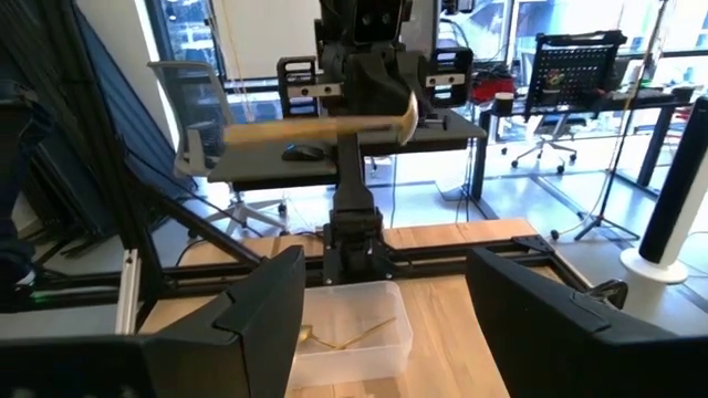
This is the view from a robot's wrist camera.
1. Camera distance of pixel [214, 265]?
684mm
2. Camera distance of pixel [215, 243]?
593mm
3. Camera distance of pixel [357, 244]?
632mm
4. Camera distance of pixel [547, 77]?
2008mm
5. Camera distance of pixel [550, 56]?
1965mm
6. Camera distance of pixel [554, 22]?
3268mm
